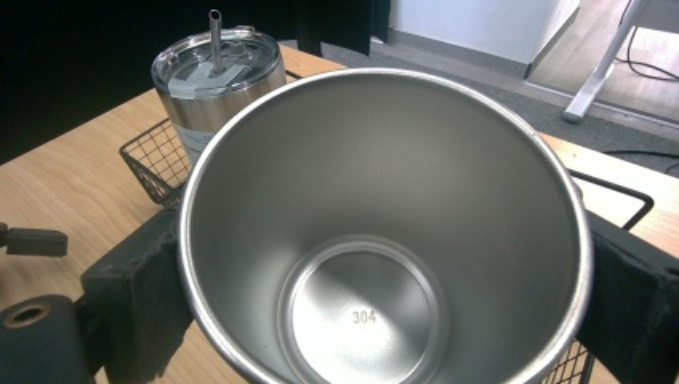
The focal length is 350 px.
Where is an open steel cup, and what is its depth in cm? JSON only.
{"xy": [383, 232], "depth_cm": 11.7}
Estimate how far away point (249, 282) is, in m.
0.091
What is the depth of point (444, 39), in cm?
187.4
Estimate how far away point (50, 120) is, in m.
0.711
